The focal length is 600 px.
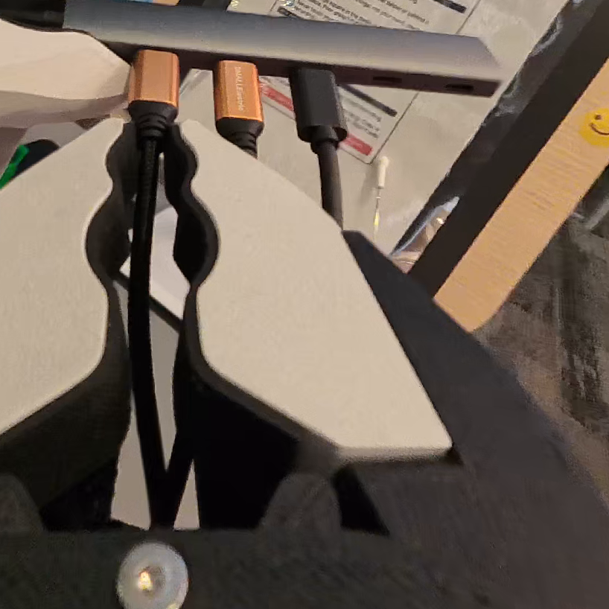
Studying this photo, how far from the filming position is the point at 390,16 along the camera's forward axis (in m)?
0.422

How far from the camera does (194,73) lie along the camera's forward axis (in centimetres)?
44.7

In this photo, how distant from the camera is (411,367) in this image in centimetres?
8.2

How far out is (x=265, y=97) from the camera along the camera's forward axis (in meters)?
0.447

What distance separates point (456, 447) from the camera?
75 mm

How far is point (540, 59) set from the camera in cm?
41.2

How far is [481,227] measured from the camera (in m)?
0.443
